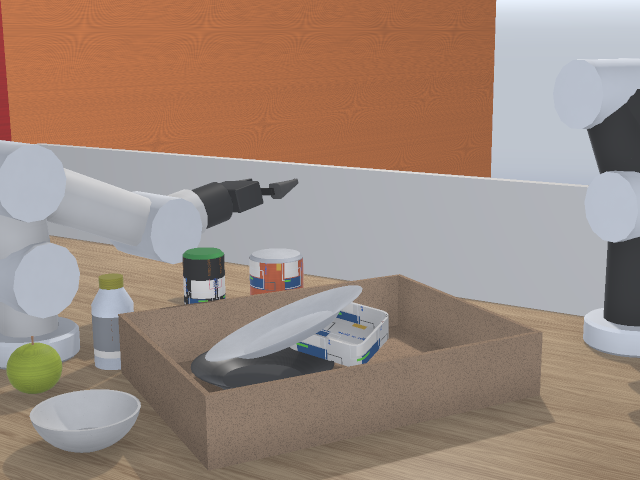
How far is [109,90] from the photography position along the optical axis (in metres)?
4.166

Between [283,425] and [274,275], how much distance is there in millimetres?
364

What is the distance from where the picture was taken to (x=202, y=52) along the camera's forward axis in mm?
4493

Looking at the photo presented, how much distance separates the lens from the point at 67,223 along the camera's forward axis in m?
1.210

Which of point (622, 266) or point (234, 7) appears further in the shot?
point (234, 7)

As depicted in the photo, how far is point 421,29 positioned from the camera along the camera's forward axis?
559.6cm

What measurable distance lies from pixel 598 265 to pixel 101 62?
314.8 cm

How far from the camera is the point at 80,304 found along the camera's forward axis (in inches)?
56.52

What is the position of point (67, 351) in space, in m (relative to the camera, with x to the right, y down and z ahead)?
(-0.320, 0.141, 1.178)

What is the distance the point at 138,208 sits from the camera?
50.29 inches

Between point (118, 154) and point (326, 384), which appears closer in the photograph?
point (326, 384)

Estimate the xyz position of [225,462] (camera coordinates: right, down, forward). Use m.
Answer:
(-0.090, 0.212, 0.885)

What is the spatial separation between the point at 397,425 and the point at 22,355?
1.408 feet

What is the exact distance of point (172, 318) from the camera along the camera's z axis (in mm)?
1150

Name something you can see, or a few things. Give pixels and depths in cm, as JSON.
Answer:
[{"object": "bottle", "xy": [108, 320], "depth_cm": 113.5}, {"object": "bowl", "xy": [85, 416], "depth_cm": 97.6}]

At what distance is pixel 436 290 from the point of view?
1.216m

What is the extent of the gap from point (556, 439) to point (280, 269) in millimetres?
452

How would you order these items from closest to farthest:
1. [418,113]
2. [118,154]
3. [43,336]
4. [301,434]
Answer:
[301,434]
[43,336]
[118,154]
[418,113]
